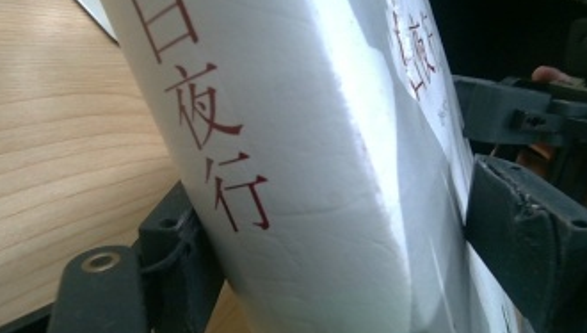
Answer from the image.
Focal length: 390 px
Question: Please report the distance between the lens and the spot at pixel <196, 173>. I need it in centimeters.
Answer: That's 7.2 centimeters.

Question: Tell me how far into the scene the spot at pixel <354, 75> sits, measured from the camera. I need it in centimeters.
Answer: The spot at pixel <354, 75> sits about 6.2 centimeters away.

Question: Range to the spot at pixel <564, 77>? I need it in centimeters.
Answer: Maybe 22.4 centimeters.

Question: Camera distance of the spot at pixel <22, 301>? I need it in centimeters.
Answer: About 11.5 centimeters.

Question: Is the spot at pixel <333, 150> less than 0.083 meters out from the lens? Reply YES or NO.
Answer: YES

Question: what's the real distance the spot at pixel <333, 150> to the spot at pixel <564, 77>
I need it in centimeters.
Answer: Looks like 23.2 centimeters.

